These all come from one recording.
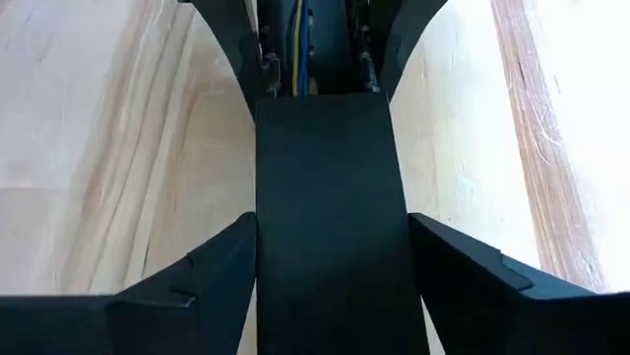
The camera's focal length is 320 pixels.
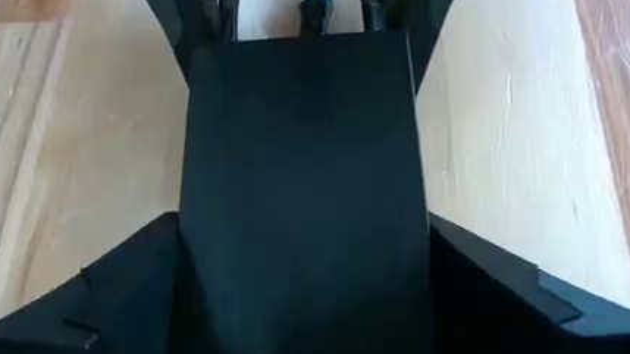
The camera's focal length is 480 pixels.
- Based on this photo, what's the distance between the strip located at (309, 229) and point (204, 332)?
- Approximately 1.0 inches.
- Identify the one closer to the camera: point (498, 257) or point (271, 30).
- Point (498, 257), it seems.
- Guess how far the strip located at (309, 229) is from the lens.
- Roughly 3.6 inches.
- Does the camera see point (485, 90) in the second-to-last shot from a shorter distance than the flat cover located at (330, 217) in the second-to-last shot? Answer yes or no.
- No.
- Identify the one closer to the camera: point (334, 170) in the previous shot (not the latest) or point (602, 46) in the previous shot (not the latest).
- Going with point (334, 170) in the previous shot (not the latest).
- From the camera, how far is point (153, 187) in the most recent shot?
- 5.8 inches.
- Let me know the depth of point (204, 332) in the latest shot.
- Roughly 3.3 inches.
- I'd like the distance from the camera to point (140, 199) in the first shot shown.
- Around 5.9 inches.
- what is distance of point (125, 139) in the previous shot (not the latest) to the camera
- Approximately 6.3 inches.
